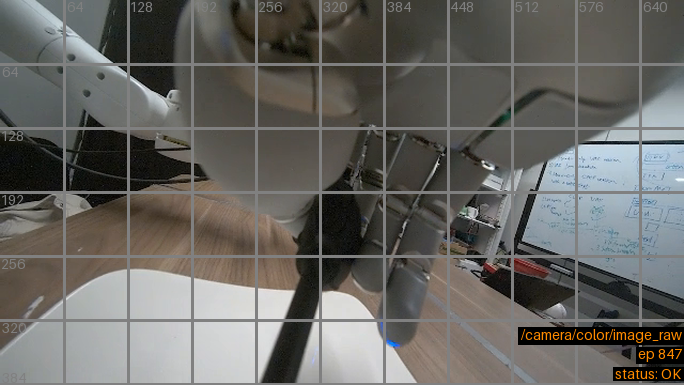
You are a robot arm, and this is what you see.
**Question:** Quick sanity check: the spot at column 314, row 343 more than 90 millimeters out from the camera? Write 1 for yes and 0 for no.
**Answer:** 1

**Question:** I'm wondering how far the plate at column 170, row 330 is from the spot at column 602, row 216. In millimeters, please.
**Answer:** 2126 millimeters.

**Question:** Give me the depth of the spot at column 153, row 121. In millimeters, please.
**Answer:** 322 millimeters.

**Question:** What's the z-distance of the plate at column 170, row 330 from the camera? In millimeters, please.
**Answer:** 143 millimeters.

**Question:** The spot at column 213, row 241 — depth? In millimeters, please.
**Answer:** 312 millimeters.

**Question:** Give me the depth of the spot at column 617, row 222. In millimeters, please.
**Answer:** 1394 millimeters.

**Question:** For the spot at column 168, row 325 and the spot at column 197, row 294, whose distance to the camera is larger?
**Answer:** The spot at column 197, row 294.

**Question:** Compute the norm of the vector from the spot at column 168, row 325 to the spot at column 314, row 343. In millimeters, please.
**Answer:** 94 millimeters.

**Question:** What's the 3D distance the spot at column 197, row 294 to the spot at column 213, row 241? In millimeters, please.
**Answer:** 151 millimeters.

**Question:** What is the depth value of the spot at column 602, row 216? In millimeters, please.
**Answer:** 1453 millimeters.

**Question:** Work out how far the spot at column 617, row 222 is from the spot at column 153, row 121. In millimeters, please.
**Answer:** 2159 millimeters.

